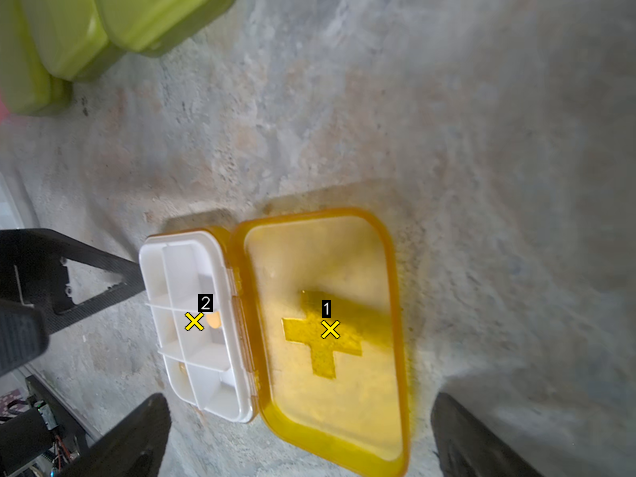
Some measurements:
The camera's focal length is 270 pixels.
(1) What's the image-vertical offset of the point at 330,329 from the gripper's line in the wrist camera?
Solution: Moving 0.9 cm up aligns it.
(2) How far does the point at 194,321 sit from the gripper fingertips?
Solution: About 8.1 cm.
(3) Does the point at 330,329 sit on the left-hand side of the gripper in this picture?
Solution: No.
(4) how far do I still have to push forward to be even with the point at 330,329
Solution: Roughly 2.7 cm.
